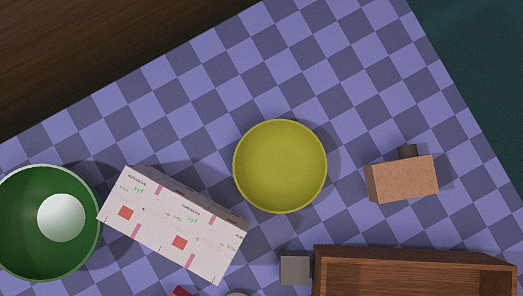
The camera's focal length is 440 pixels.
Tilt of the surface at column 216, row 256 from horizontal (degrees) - 0 deg
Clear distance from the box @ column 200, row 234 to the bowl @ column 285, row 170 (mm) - 24 millimetres
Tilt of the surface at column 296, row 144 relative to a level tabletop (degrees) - 32 deg
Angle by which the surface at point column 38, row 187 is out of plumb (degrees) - 52 deg
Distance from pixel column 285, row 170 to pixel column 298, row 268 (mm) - 137 millimetres
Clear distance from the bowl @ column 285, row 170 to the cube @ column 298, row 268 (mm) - 56 millimetres
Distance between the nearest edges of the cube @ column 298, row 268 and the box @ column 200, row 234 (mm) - 58 millimetres
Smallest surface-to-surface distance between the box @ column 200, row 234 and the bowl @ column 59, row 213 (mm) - 13 millimetres
